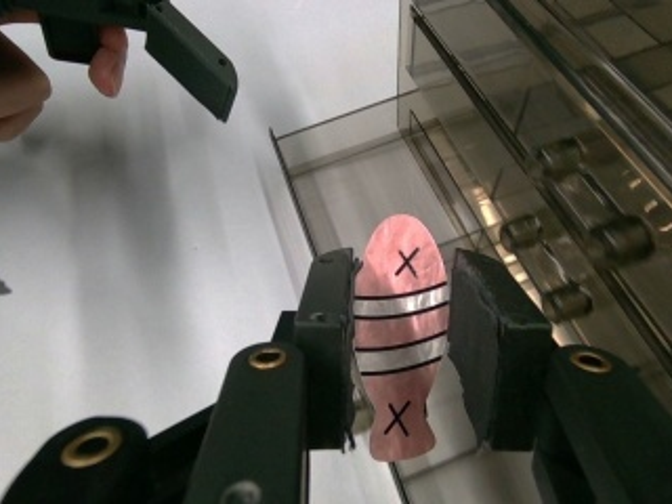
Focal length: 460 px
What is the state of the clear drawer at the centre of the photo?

Pulled open

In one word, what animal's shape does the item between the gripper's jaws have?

Fish

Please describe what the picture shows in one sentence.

A black gripper is positioned around a pink, fish-shaped item with black markings, in front of a transparent set of drawers on a white surface, with a hand and another black device at the upper left.

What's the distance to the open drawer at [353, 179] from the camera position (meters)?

Around 0.222 m

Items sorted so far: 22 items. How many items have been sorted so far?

22 items

